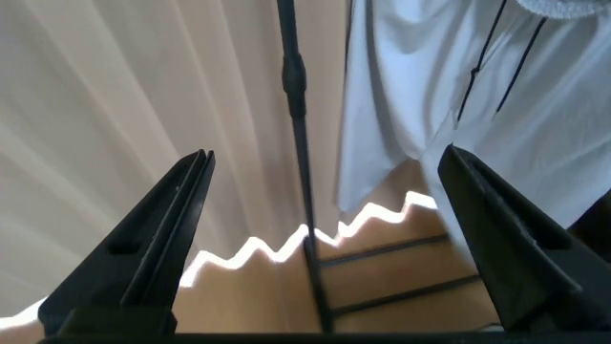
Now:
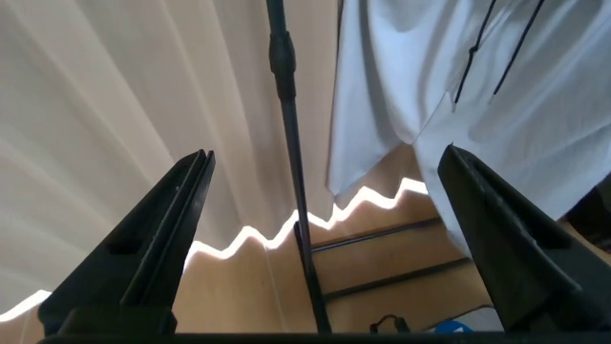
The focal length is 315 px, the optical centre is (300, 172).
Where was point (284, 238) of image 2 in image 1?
[291, 251]
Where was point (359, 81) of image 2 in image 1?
[366, 99]
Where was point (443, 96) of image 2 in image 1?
[447, 113]
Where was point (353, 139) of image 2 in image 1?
[361, 155]
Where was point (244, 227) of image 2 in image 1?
[251, 238]
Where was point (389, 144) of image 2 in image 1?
[395, 160]
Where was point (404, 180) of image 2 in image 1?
[410, 193]
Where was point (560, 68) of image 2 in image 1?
[560, 88]
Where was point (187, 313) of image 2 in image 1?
[193, 324]
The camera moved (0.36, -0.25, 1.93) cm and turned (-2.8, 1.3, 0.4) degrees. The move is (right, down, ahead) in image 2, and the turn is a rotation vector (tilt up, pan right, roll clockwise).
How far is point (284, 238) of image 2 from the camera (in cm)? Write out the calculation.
Match in image 1: (291, 251)
Lens distortion: small
Without the rotation = (291, 251) rotated by (2.8, -1.3, -0.4) degrees = (284, 235)
Parallax in y = 235 - 238 = -3 px, too small to triangulate
Estimated depth ~ 119.0 cm
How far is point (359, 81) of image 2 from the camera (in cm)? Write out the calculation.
Match in image 1: (366, 99)
Lens distortion: small
Without the rotation = (366, 99) rotated by (2.8, -1.3, -0.4) degrees = (359, 83)
Parallax in y = 83 - 81 = 2 px, too small to triangulate
Estimated depth ~ 61.6 cm
